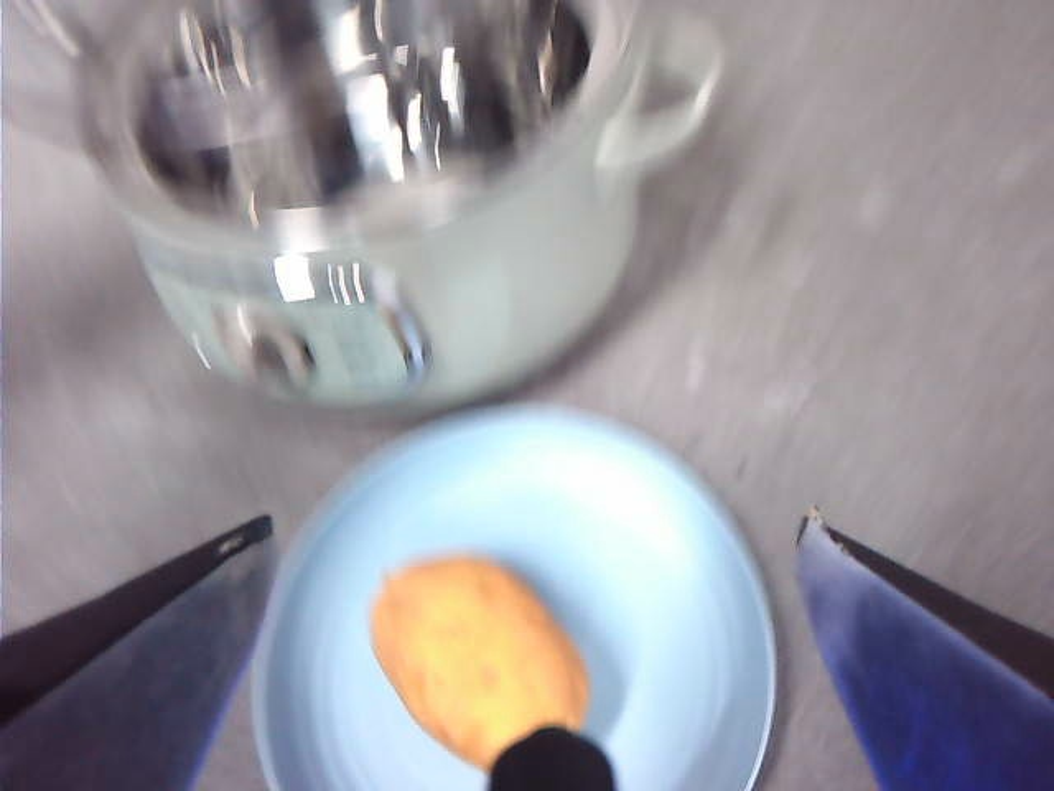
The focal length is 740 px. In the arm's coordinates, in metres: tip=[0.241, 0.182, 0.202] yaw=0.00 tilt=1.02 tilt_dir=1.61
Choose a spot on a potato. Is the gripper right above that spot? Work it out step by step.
Potato: at (473, 651)
Spot straight below the gripper: (561, 733)
Gap right in the picture: about -0.030 m
Gap up in the picture: about 0.024 m
Picture right, in the arm's axes = (cos(yaw), sin(yaw)) = (cos(0.00), sin(0.00)) = (1.000, 0.000)
Picture up, in the arm's axes = (-sin(yaw), cos(yaw)) = (0.000, 1.000)
Move = gap right * picture right + gap up * picture up = -0.030 * (1.000, 0.000) + 0.024 * (0.000, 1.000) = (-0.030, 0.024) m
Target = tip + move = (0.241, 0.182) + (-0.030, 0.024) = (0.211, 0.206) m
Distance to move = sqrt((-0.030)^2 + 0.024^2) = 0.038 m
Lined up (within 0.02 m)? 0.038 >= 0.02, so no
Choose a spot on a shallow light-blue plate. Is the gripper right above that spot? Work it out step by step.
Shallow light-blue plate: at (638, 561)
Spot straight below the gripper: (561, 733)
Gap right in the picture: about 0.034 m
Gap up in the picture: about 0.076 m
Picture right, in the arm's axes = (cos(yaw), sin(yaw)) = (cos(0.00), sin(0.00)) = (1.000, 0.000)
Picture up, in the arm's axes = (-sin(yaw), cos(yaw)) = (0.000, 1.000)
Move = gap right * picture right + gap up * picture up = 0.034 * (1.000, 0.000) + 0.076 * (0.000, 1.000) = (0.034, 0.076) m
Target = tip + move = (0.241, 0.182) + (0.034, 0.076) = (0.275, 0.258) m
Distance to move = sqrt(0.034^2 + 0.076^2) = 0.083 m
Lined up (within 0.02 m)? 0.083 >= 0.02, so no
